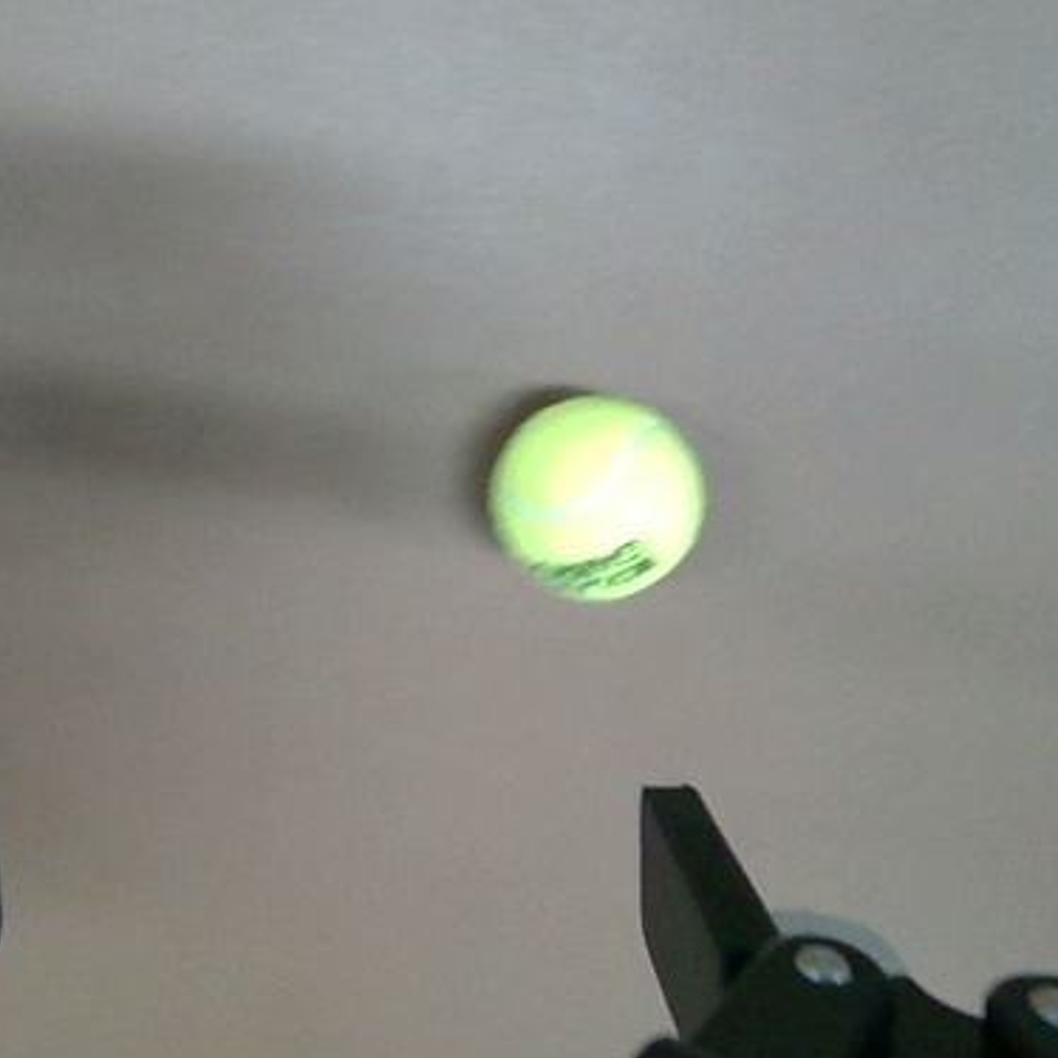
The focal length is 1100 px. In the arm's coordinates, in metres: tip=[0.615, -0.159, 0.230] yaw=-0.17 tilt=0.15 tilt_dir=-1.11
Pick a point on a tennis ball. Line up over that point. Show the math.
Tennis ball: at (595, 493)
Going straight down, the gripper lands at: (294, 427)
Gap right in the picture ≈ 0.096 m
Gap up in the picture ≈ -0.013 m
Picture right, in the arm's axes = (cos(yaw), sin(yaw)) = (cos(-0.17), sin(-0.17)) = (0.986, -0.169)
Picture up, in the arm's axes = (-sin(yaw), cos(yaw)) = (0.169, 0.986)
Move = gap right · picture right + gap up · picture up = 0.096 · (0.986, -0.169) + (-0.013) · (0.169, 0.986) = (0.092, -0.029) m
Target = tip + move = (0.615, -0.159) + (0.092, -0.029) = (0.707, -0.188) m
Length of the move = √(0.092² + (-0.029)²) = 0.096 m
Lined up before the move (within 0.02 m)? 0.096 ≥ 0.02, so no
